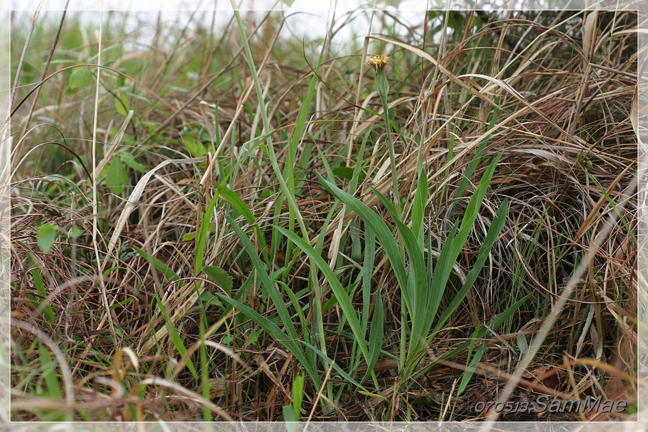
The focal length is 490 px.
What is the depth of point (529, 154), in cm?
77.1
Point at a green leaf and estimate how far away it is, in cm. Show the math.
Position in the image: (333, 287)
Edge pixels: (277, 225), (369, 357)
Apparent size = √((369 - 277)² + (357 - 225)²) = 161 px
Real size ≈ 19.0 cm
Distance from the camera = focal length × real size / apparent size = 490 × 19.0 / 161 = 57.8 cm
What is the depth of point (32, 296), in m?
0.65
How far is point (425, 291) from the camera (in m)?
0.57
